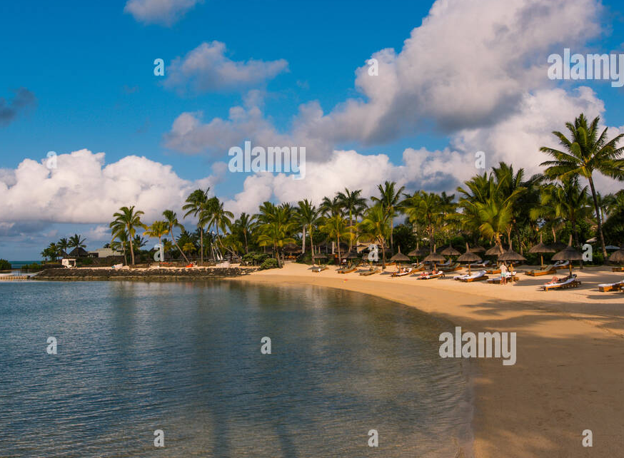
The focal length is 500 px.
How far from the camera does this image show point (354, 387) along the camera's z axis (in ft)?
48.7

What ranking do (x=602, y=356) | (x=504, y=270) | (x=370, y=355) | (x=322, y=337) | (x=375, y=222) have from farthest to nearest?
1. (x=375, y=222)
2. (x=504, y=270)
3. (x=322, y=337)
4. (x=370, y=355)
5. (x=602, y=356)

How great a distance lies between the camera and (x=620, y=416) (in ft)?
33.7

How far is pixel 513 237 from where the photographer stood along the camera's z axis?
192 ft

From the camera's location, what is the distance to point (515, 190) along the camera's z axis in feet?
180

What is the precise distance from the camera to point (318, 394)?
14.2 m

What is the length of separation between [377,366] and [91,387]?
917 centimetres

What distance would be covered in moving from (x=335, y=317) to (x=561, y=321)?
12.3 meters

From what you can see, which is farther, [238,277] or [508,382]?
[238,277]

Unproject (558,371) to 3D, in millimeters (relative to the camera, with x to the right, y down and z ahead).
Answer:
(6457, 3726, 14283)

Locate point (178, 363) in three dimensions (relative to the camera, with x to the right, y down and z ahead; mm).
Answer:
(-4964, 4968, 18691)

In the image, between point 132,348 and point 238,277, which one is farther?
point 238,277

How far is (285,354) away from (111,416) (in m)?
8.41

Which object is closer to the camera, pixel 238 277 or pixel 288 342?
pixel 288 342

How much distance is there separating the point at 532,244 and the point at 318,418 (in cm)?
5392

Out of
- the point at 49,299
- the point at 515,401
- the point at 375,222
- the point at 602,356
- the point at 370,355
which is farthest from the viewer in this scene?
the point at 375,222

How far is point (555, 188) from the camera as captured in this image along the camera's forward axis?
5380cm

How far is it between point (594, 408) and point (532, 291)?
2472 centimetres

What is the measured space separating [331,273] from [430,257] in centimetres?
1782

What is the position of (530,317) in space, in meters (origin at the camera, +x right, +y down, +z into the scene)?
(9.93, 4.03, 24.55)

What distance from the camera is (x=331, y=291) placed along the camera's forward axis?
5032 centimetres

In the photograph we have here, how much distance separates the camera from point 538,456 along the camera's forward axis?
8.86 meters

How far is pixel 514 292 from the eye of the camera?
114 feet
